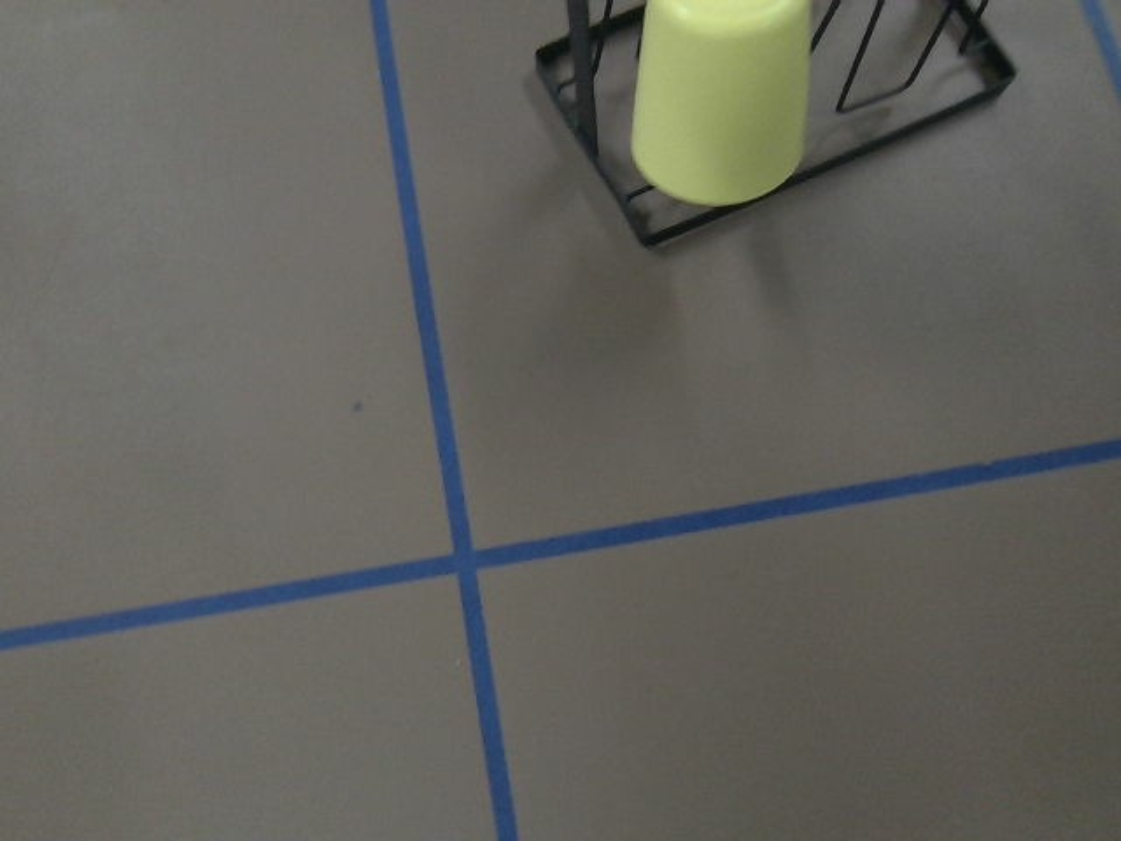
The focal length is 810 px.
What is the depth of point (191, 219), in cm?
46.0
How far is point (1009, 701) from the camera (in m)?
0.393
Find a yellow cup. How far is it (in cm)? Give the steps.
Position in the image: (722, 95)
Edge pixels: (635, 98), (807, 104)
Size in pixels = sqrt((807 - 635)^2 + (104 - 98)^2) = 172 px
True size: about 6.9 cm
Depth = focal length * true size / size in pixels = 810 * 6.9 / 172 = 32.5 cm
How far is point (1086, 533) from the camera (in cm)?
40.5
